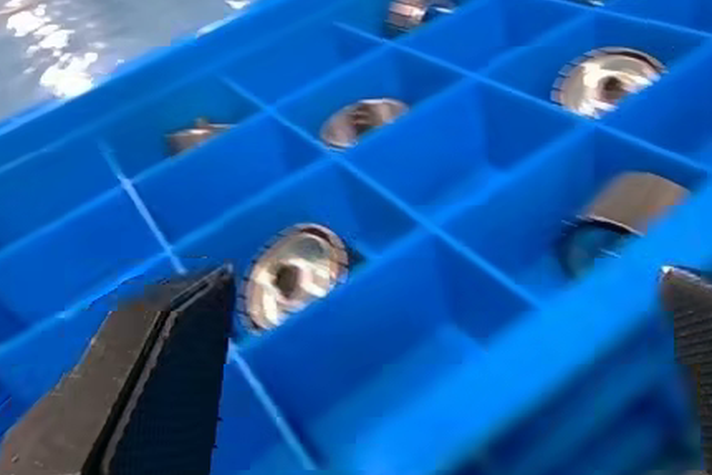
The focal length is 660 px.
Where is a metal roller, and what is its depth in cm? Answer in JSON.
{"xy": [635, 199], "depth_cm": 16.4}
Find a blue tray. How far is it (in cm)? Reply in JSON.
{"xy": [472, 406], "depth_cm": 10.3}
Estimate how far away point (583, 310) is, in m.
0.111
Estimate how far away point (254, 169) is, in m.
0.236
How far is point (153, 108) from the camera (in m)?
0.257
